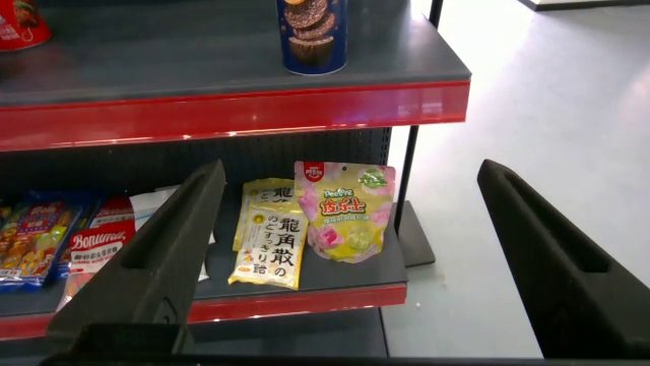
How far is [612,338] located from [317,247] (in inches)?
24.19

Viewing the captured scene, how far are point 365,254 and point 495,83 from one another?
1.878 meters

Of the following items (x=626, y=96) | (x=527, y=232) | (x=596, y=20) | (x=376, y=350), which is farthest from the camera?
(x=596, y=20)

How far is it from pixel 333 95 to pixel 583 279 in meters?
0.264

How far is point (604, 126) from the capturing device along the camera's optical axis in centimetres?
183.4

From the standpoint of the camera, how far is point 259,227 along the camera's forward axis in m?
0.698

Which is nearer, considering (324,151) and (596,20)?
(324,151)

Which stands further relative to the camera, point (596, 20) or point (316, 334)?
point (596, 20)

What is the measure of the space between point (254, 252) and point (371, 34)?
0.453 meters

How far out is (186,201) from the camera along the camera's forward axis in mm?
100

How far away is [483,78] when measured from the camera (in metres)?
2.110

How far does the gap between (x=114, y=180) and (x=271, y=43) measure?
2.008 feet

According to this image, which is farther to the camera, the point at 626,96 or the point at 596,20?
the point at 596,20

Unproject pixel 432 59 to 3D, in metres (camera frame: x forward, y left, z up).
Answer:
(0.343, -0.110, 0.127)

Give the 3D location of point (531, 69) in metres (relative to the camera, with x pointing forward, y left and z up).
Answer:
(2.194, -1.354, 0.748)

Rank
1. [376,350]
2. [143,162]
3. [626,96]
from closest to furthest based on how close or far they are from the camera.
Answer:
1. [143,162]
2. [376,350]
3. [626,96]

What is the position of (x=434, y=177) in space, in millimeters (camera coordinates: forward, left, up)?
(1570, -510, 28)

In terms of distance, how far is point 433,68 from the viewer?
0.328 m

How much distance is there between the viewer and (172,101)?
0.305 metres

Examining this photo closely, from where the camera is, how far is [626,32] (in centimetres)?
256.2

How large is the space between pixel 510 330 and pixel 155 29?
1.267m

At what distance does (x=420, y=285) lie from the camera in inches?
47.35

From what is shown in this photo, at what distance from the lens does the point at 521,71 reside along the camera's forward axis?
2.173m
